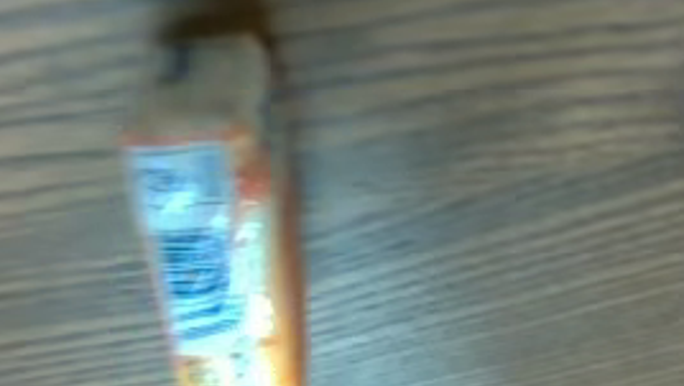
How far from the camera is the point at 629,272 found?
0.23 m

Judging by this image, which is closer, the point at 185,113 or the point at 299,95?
the point at 185,113

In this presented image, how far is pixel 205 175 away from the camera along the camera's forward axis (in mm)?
145

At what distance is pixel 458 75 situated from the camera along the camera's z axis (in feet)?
0.65

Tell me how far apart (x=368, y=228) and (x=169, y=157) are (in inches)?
3.24

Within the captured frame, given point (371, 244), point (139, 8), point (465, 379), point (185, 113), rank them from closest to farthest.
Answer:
point (185, 113) < point (139, 8) < point (371, 244) < point (465, 379)

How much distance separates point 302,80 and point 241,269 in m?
0.06

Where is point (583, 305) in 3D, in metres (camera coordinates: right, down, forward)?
(0.068, 0.032, 0.232)

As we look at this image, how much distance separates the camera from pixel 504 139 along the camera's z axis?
0.21 meters

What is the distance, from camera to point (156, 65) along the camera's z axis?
0.19m

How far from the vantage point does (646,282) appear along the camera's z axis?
230 mm

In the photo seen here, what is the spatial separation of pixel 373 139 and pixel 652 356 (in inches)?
4.36

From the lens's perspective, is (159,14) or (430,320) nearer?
(159,14)

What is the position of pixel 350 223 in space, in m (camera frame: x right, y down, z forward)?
(0.002, 0.008, 0.214)

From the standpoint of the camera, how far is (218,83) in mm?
161

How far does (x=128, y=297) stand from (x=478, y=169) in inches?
3.85

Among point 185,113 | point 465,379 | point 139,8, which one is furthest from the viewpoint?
point 465,379

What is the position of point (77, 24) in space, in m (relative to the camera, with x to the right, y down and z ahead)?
(-0.059, -0.037, 0.186)

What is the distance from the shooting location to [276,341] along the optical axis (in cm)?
16.4

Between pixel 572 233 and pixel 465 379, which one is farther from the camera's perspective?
pixel 465 379

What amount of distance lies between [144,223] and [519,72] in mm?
98

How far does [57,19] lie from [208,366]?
84 mm

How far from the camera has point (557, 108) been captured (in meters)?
0.20
